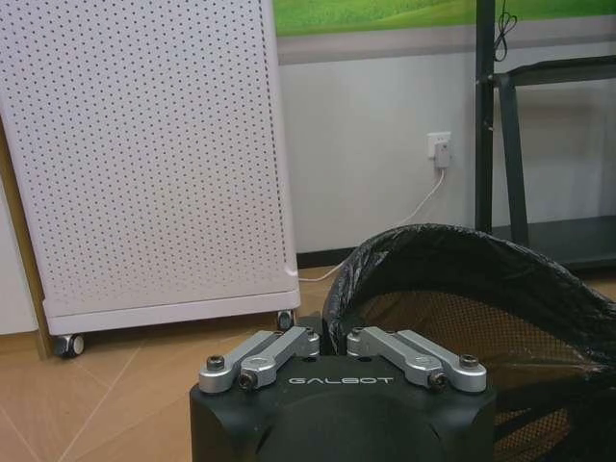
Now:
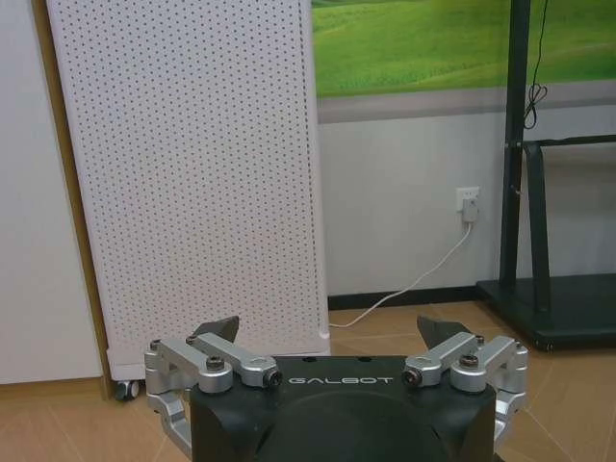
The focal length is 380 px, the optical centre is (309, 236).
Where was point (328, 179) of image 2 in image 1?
[293, 125]
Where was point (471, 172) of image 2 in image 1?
[442, 116]
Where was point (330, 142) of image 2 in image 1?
[294, 85]
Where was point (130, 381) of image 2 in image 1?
[72, 335]
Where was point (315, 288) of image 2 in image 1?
[278, 218]
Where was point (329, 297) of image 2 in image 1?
[297, 253]
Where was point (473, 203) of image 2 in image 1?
[445, 148]
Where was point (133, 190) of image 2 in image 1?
[63, 107]
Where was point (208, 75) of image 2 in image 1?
out of view
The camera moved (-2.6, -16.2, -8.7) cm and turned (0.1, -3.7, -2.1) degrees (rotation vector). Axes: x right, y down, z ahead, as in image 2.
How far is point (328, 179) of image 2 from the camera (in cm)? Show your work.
Same point in image 1: (293, 125)
Lens distortion: small
Corrected for the turn = (293, 125) rotated by (-0.1, 3.7, 2.1) degrees = (322, 126)
Shift in y = 126 - 179 = -53 px
Pixels from centre = 126 - 236 = -110 px
Depth = (focal length · move down - pixels from centre · move ahead) / shift = (380 · (-16.2) - (-110) · (-8.7)) / (-53) = (-6156 - 957) / (-53) = -7113 / (-53) = 134.2 cm
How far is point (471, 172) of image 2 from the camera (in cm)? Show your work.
Same point in image 1: (442, 116)
Lens distortion: small
Corrected for the turn = (442, 116) rotated by (-0.1, 3.7, 2.1) degrees = (475, 119)
Shift in y = 119 - 172 = -53 px
Pixels from centre = 119 - 236 = -117 px
Depth = (focal length · move down - pixels from centre · move ahead) / shift = (380 · (-16.2) - (-117) · (-8.7)) / (-53) = (-6156 - 1017.9) / (-53) = -7173.9 / (-53) = 135.4 cm
